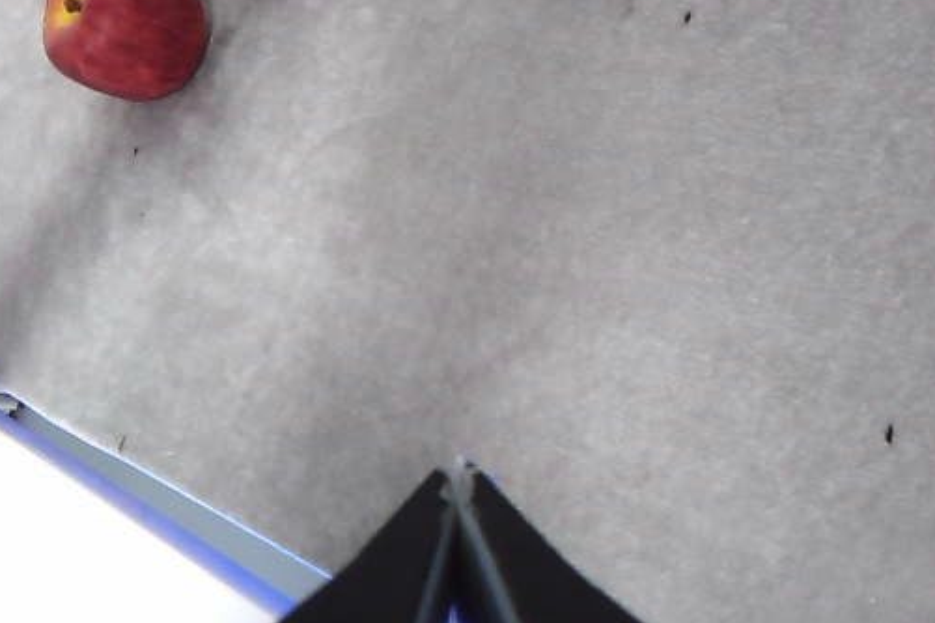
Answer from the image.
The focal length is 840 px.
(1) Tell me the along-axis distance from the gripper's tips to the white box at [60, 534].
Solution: Roughly 260 millimetres.
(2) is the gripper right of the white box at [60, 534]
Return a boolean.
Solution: True
